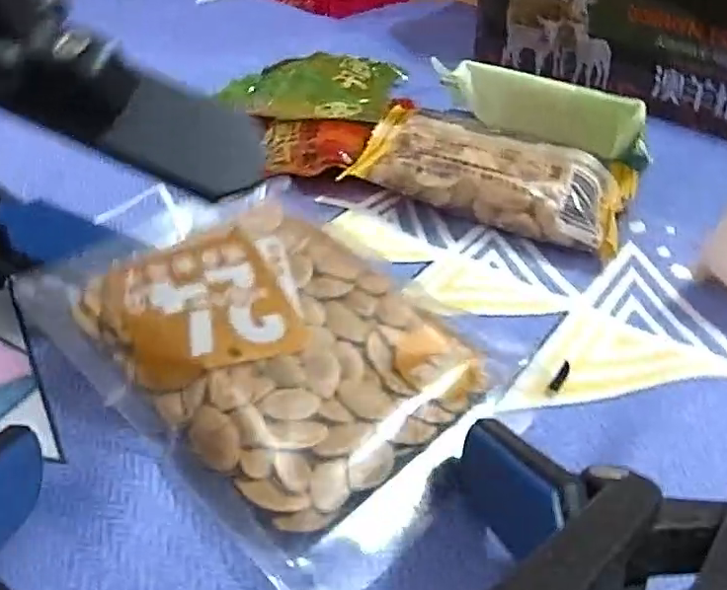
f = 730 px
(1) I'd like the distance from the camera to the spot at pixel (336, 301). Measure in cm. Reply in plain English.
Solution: The spot at pixel (336, 301) sits 16.0 cm from the camera.
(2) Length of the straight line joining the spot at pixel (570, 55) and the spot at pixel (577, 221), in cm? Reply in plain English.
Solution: Taking depth into account, the spot at pixel (570, 55) and the spot at pixel (577, 221) are 18.1 cm apart.
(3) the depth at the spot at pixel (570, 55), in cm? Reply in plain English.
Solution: In camera coordinates, the spot at pixel (570, 55) has a depth of 36.4 cm.
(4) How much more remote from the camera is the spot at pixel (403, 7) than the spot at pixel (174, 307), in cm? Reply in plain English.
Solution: Relative to the camera, the spot at pixel (403, 7) is deeper than the spot at pixel (174, 307) by 32.2 cm.
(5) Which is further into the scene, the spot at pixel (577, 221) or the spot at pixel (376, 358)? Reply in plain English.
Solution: Of the spot at pixel (577, 221) and the spot at pixel (376, 358), the more distant from the viewpoint is the spot at pixel (577, 221).
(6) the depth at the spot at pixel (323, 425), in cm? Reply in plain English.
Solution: Looking through the camera, the spot at pixel (323, 425) is about 14.2 cm away.
